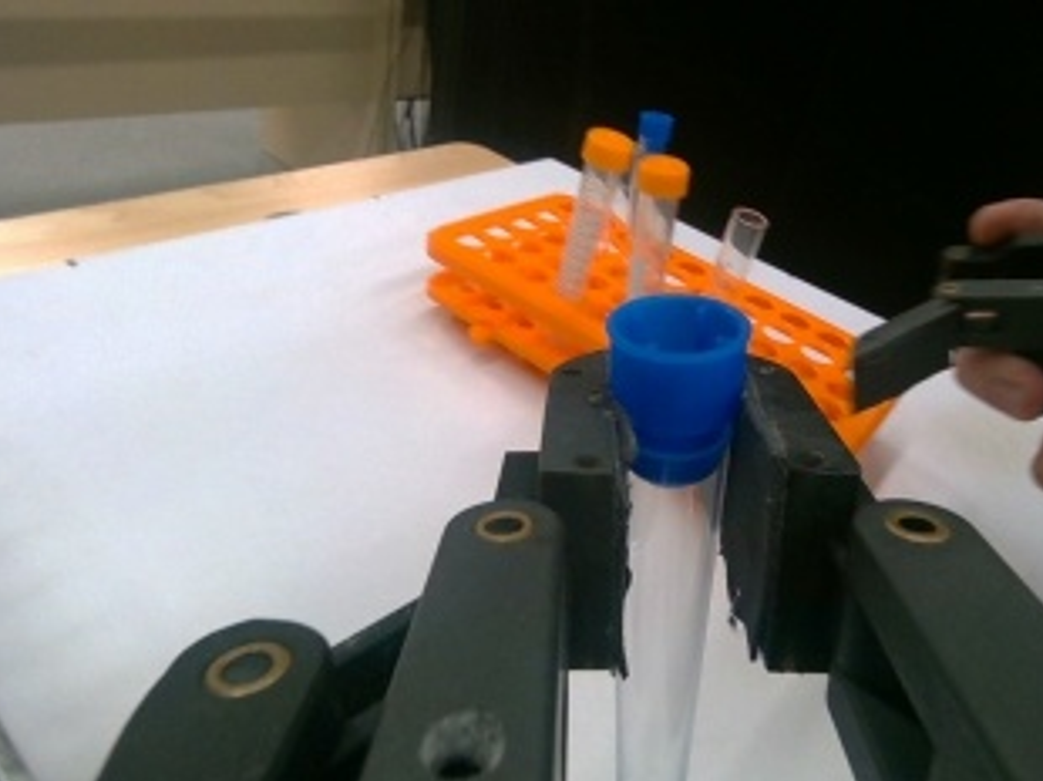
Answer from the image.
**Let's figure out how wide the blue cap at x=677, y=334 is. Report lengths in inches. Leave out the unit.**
0.6

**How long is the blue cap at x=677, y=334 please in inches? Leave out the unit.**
1.0

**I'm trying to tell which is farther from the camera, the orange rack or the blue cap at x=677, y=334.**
orange rack

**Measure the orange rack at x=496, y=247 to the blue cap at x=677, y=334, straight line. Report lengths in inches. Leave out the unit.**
12.1

